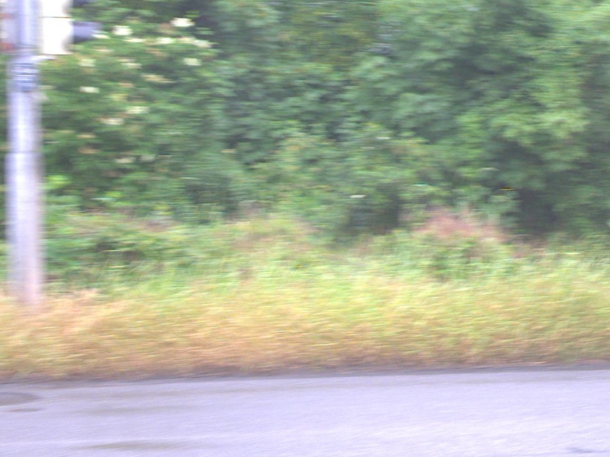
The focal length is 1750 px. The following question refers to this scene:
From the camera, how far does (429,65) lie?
2248 cm

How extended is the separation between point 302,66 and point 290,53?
0.85 ft

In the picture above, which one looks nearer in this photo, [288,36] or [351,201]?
[351,201]

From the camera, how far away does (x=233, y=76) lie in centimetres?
2145

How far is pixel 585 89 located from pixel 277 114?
15.8 feet

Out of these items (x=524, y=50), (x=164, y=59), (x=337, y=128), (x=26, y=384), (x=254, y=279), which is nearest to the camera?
(x=26, y=384)

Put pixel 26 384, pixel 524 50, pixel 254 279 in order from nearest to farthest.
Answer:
pixel 26 384
pixel 254 279
pixel 524 50

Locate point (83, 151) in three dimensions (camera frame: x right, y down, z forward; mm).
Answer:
(-2657, -919, 21087)

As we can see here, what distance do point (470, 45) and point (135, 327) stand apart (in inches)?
355

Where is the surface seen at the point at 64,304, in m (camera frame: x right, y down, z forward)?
(-1.81, 0.57, 13.30)

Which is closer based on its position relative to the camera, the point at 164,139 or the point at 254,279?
the point at 254,279

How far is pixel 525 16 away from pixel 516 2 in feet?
1.41

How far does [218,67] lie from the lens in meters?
21.6

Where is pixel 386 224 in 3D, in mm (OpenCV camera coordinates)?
(944, -47, 20398)

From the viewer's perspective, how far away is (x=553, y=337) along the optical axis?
44.0ft

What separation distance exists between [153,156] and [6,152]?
1766mm

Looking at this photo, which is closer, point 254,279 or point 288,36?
point 254,279

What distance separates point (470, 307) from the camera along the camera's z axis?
13.4m

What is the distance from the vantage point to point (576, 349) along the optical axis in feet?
44.1

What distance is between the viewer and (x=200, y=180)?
21388 millimetres

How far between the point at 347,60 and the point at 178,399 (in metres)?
12.0

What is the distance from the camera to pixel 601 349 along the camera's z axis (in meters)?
13.5

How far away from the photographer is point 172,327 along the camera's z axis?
12.8 metres
